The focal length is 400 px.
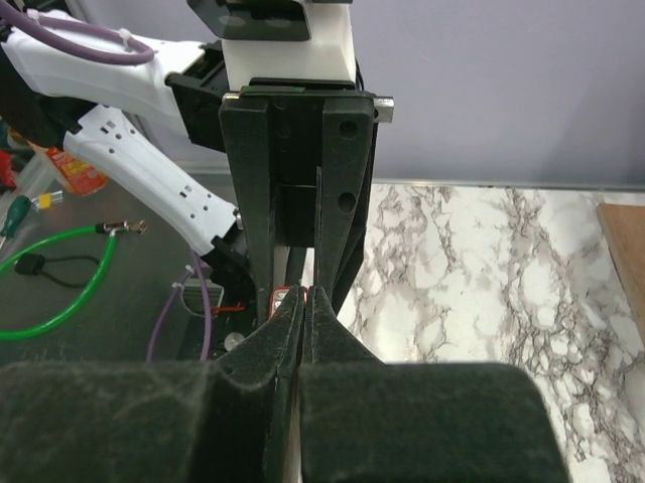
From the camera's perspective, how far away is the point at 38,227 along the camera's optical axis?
712mm

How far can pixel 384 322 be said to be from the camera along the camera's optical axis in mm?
559

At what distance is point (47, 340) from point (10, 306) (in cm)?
10.3

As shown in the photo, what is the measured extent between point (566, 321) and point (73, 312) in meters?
0.722

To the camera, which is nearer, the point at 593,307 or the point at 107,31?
the point at 107,31

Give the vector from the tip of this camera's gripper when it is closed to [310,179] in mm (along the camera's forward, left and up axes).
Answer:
(56, 1, 53)

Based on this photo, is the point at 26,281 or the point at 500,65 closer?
the point at 500,65

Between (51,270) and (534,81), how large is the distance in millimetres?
827

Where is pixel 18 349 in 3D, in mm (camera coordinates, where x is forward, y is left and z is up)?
(571, 447, -155)

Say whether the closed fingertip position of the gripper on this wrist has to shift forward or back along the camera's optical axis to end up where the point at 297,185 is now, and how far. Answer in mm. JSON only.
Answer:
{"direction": "forward", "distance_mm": 60}

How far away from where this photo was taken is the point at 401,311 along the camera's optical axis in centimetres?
56.8

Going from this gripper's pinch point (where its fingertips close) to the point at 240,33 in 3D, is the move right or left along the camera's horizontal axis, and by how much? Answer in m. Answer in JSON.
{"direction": "left", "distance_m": 0.029}

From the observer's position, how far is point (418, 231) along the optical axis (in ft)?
2.143

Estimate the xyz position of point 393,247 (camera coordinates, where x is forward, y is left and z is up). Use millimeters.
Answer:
(638, -110, -5)

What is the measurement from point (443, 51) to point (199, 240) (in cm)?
43.9

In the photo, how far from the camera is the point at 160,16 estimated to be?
1.905ft

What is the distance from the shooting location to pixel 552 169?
72.0 cm

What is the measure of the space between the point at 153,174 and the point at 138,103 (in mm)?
132

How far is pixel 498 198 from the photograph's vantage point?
684mm

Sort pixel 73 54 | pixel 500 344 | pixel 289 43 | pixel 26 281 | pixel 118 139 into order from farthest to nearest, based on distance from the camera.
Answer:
pixel 26 281 > pixel 500 344 > pixel 118 139 > pixel 73 54 > pixel 289 43

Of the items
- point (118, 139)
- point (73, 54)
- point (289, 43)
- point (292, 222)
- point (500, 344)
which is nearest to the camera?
point (289, 43)

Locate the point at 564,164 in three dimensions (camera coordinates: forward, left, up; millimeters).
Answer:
(707, -432, 143)

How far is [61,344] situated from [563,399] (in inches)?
26.94

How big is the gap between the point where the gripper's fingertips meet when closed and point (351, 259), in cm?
7.8

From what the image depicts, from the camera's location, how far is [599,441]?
1.480 feet

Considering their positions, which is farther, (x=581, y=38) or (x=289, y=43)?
(x=581, y=38)

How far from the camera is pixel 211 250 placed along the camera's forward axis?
47.8cm
